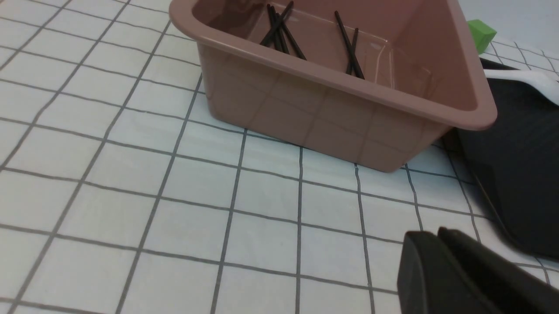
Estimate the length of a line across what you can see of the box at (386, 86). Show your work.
True size ≈ 20.9 cm
Edges: (205, 86), (488, 86)
Size in the image = 488 - 205 = 283 px
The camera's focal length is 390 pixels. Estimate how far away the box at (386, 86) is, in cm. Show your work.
Depth = focal length · true size / size in the image = 390 · 20.9 / 283 = 28.8 cm
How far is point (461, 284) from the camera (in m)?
0.090
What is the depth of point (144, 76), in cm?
34.0
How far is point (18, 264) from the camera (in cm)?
20.7
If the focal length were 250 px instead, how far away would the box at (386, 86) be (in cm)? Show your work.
Depth = focal length · true size / size in the image = 250 · 20.9 / 283 = 18.5 cm
